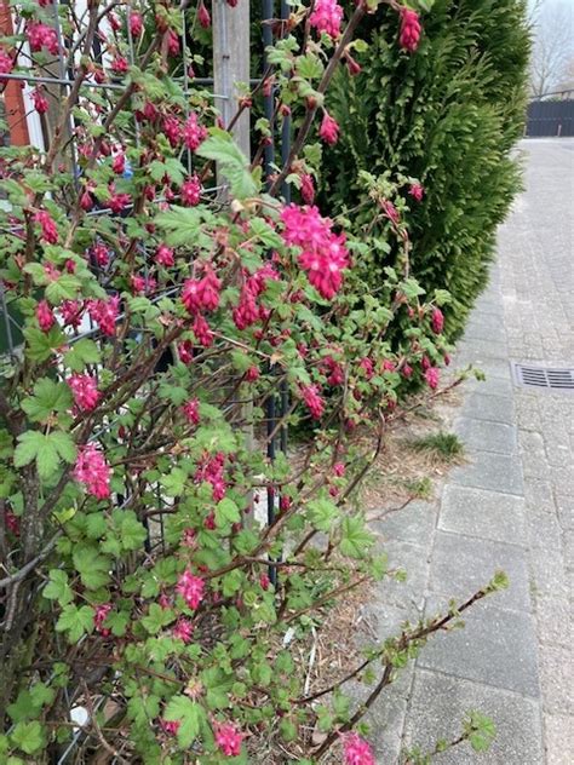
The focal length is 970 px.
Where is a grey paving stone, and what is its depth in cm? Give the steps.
Position in the image: (449, 714)
Edges: (411, 703), (539, 740)
Span in the image = sqrt((539 - 411)**2 + (740 - 703)**2) = 133 px
Physical span ~ 30.0 cm
Depth = focal length * physical span / span in the image = 970 * 30.0 / 133 = 218.8 cm
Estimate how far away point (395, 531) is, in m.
3.00
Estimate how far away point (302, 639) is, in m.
2.44
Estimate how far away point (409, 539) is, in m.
2.96
